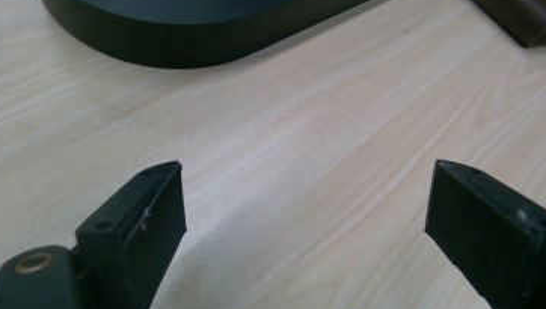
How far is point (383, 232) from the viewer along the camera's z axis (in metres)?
0.152

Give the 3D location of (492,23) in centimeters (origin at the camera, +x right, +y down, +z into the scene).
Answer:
(17.7, -10.6, 26.2)

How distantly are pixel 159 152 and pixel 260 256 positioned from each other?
6.5 centimetres

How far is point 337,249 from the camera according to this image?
14.4 cm

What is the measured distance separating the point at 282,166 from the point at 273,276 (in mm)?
51

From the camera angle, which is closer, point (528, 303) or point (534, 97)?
point (528, 303)

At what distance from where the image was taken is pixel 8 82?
0.496 feet

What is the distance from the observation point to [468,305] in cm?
14.3

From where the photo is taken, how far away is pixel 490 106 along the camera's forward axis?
0.211 metres

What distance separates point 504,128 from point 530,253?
0.574 feet

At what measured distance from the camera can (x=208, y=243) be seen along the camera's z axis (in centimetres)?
13.5

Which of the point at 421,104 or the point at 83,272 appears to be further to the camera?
the point at 421,104

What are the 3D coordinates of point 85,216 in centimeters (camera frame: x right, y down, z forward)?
(-7.5, 2.5, 13.0)

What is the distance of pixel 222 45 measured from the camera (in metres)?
0.171

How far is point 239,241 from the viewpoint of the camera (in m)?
0.138

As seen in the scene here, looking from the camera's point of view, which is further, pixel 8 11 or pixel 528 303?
pixel 8 11

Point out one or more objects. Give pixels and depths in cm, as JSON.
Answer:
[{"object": "pouch", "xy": [536, 11], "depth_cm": 23.6}]

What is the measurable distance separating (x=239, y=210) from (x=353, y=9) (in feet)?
0.558
